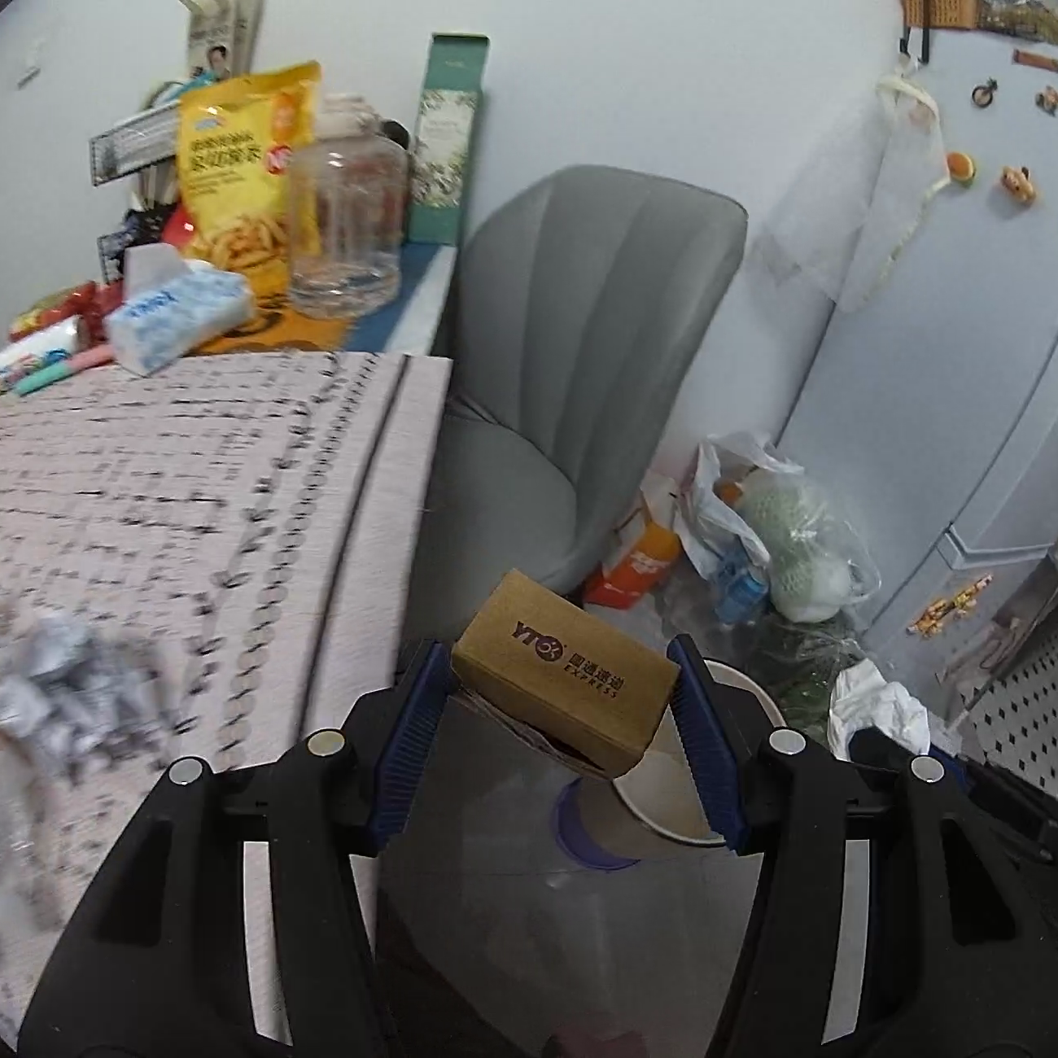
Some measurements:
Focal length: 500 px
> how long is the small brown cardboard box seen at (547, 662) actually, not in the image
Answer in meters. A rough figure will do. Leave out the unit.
0.05
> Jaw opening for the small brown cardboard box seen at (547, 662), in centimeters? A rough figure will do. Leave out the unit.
3
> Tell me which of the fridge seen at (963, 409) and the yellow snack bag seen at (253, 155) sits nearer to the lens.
yellow snack bag
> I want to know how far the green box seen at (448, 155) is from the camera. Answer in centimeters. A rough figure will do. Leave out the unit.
58
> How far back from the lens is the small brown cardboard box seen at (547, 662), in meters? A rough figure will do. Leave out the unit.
0.10
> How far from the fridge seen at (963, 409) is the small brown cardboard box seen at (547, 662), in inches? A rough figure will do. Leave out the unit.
31
